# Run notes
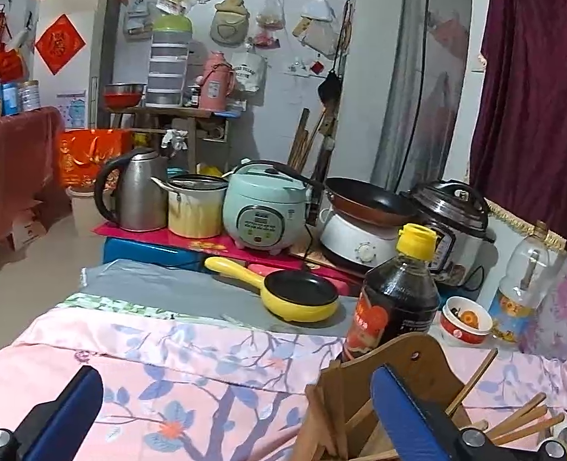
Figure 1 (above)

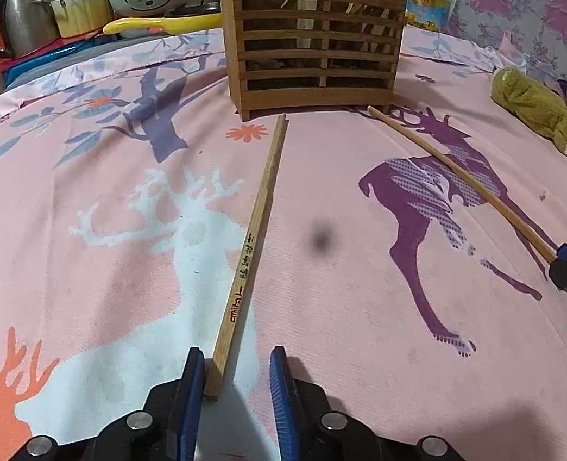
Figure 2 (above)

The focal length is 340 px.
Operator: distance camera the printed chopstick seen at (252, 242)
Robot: 164 millimeters
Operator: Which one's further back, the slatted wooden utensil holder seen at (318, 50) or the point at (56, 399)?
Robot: the slatted wooden utensil holder seen at (318, 50)
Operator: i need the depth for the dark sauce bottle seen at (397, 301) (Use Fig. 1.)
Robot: 261 millimeters
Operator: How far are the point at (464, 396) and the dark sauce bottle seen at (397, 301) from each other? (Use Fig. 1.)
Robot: 113 millimeters
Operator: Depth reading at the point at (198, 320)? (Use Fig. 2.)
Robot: 132 millimeters
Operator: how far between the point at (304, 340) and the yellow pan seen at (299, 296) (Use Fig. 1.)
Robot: 113 millimeters
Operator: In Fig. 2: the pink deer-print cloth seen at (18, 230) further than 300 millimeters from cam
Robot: no
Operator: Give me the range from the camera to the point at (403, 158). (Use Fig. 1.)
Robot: 2118 millimeters
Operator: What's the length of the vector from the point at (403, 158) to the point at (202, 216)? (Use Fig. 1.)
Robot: 1685 millimeters
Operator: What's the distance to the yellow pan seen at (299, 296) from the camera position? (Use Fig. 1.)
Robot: 610 millimeters
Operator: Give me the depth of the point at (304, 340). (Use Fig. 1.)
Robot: 510 millimeters
